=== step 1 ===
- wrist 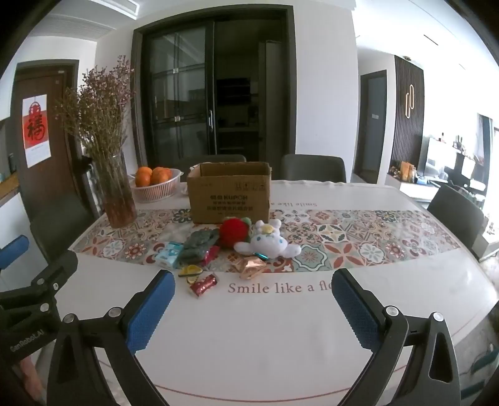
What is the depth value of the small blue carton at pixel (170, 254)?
410 mm

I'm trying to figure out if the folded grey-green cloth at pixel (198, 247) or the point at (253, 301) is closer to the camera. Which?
the point at (253, 301)

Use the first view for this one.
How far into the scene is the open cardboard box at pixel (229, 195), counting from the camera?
523 mm

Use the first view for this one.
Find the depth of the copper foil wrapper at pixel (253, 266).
376 mm

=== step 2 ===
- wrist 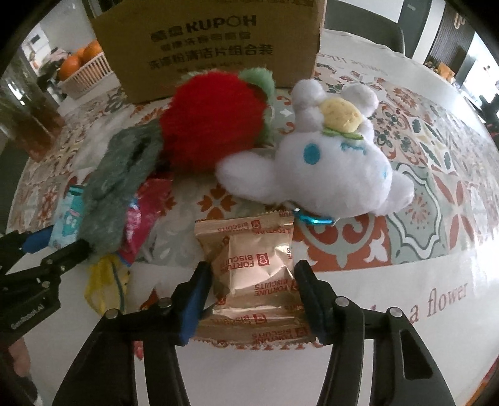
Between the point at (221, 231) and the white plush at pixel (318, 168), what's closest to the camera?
the white plush at pixel (318, 168)

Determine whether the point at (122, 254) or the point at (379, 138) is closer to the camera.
the point at (122, 254)

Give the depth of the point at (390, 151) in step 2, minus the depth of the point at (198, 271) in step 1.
-214 mm

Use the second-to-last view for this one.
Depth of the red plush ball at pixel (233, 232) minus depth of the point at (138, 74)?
-823 mm

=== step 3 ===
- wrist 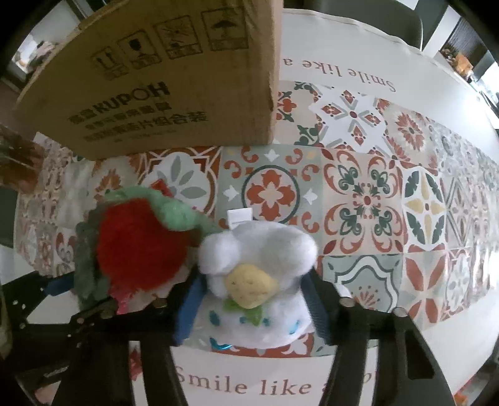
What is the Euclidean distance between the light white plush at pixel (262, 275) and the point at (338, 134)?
157 mm

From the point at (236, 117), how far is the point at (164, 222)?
84 mm

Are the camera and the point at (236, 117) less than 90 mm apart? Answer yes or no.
no

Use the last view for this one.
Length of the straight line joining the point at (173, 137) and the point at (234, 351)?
200 mm

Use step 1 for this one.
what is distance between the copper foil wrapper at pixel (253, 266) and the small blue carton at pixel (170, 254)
194 mm

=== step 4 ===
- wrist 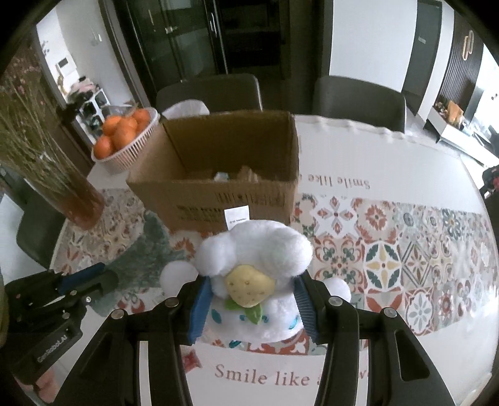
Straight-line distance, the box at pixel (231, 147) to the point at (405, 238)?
391 mm

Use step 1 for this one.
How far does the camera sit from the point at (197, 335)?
270 mm

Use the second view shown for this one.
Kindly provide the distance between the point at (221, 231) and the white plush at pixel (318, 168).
66 mm

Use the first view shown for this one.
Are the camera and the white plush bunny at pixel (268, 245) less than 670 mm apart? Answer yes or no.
yes

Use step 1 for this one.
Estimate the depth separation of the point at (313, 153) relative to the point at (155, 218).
1012 mm

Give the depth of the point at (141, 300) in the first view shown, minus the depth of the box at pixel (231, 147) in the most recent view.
-262 mm

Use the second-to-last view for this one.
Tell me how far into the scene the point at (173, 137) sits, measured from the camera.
149 mm

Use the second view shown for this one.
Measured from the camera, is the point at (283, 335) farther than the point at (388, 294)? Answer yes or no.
no

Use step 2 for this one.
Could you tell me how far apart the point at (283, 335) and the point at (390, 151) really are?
195 mm

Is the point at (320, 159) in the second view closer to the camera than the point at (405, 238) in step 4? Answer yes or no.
yes

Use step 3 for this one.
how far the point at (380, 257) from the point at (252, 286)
132 mm

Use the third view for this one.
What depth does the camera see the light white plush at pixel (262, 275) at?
94 mm

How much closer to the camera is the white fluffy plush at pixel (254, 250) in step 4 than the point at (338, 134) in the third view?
68 mm

